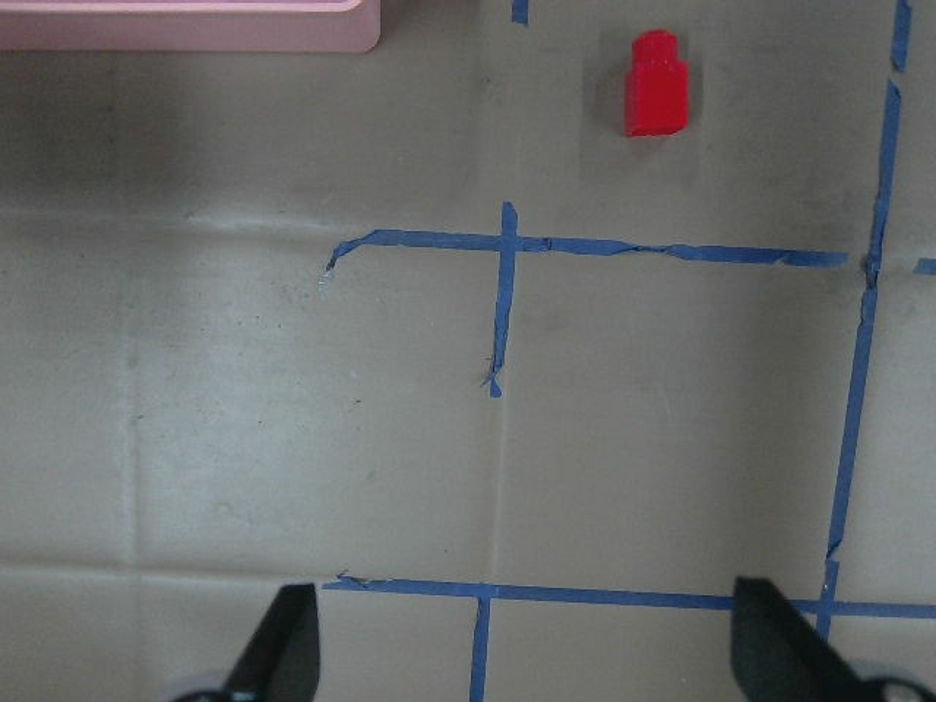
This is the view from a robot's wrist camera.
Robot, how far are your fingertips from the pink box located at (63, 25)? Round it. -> 39 cm
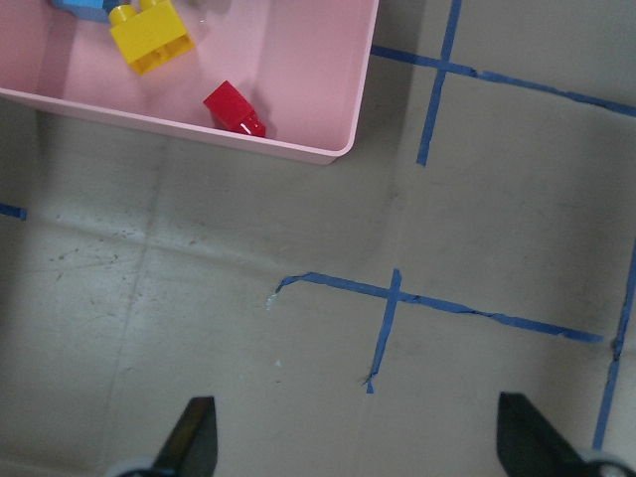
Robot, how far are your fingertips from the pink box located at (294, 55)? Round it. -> 39 cm
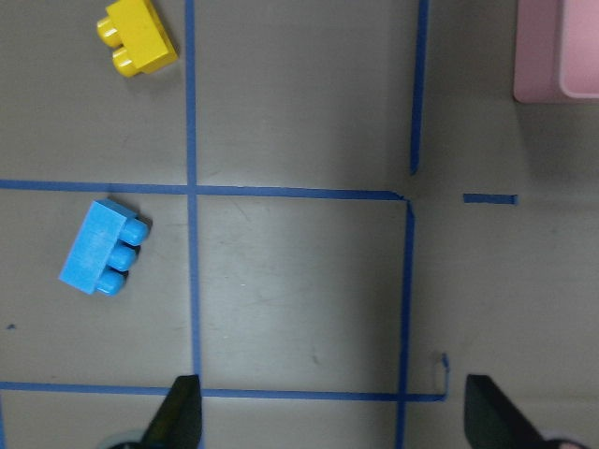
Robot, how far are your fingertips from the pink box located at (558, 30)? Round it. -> 37 cm
